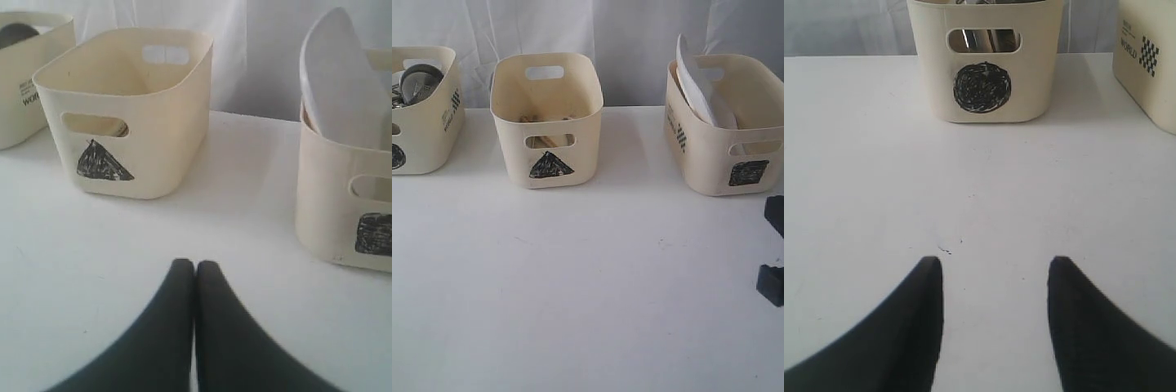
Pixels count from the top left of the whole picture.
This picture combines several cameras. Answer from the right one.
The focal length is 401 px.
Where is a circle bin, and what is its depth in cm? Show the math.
Location: (985, 61)
Edge pixels: (920, 61), (1055, 61)
Apparent size = 1055 - 920 = 135 px
Actual size ≈ 15.5 cm
Distance from the camera = focal length · actual size / apparent size = 401 · 15.5 / 135 = 46.0 cm
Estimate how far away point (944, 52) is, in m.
0.434
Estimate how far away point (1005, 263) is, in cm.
31.9
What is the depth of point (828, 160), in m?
0.444
